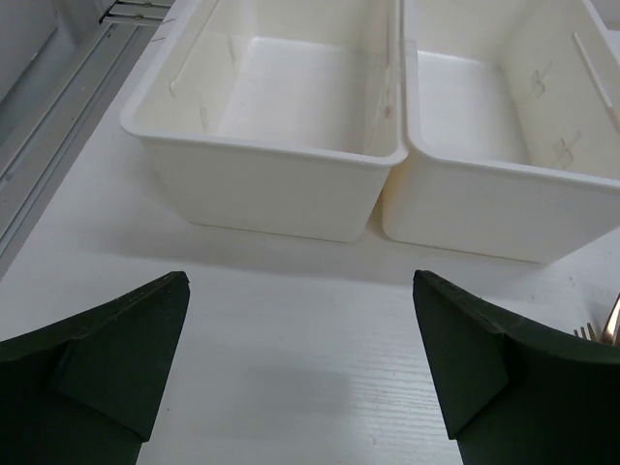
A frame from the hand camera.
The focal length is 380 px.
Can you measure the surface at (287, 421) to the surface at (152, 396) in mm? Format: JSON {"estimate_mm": 97}
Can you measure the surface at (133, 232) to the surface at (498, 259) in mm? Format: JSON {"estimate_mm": 249}
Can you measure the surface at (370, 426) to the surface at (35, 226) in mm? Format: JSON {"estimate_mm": 250}
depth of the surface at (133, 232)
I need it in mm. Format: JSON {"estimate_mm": 254}
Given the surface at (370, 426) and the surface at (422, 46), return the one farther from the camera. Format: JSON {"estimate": "surface at (422, 46)"}
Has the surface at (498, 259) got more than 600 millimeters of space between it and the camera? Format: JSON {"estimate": false}
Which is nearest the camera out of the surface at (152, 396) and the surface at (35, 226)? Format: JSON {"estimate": "surface at (152, 396)"}
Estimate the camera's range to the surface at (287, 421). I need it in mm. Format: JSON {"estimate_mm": 196}
